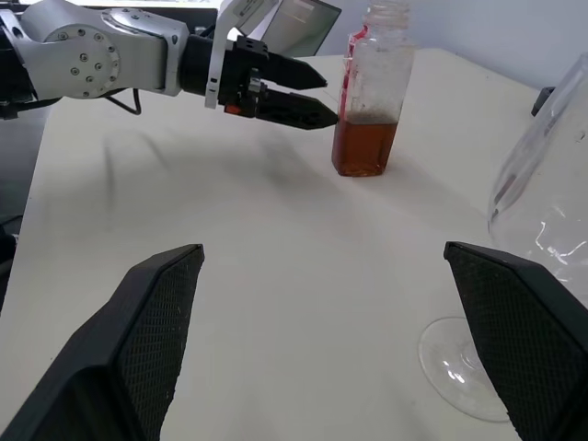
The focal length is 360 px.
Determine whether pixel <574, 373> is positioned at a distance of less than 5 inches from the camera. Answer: Yep.
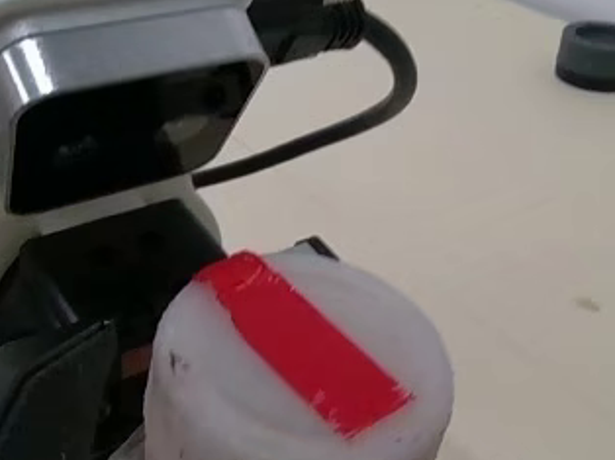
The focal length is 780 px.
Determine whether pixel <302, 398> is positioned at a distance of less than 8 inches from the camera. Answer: Yep.
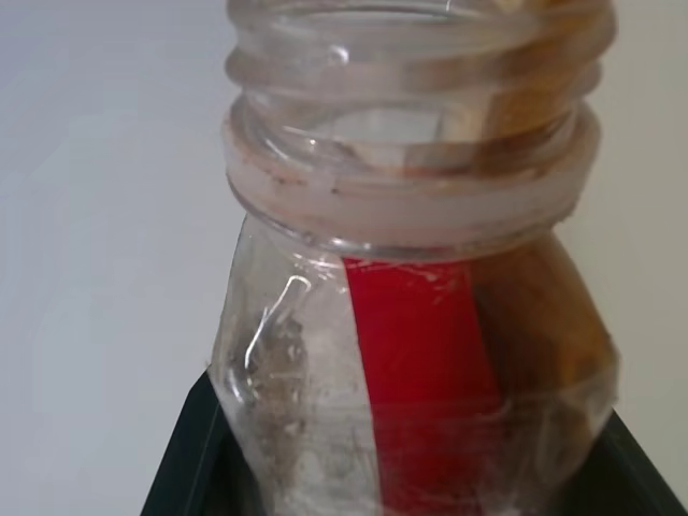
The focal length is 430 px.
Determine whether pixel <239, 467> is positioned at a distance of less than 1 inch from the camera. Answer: Nope.
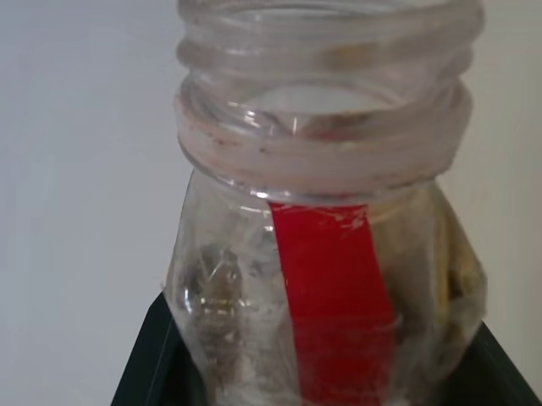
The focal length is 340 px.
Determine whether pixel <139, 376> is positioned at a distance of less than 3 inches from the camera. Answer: Yep.
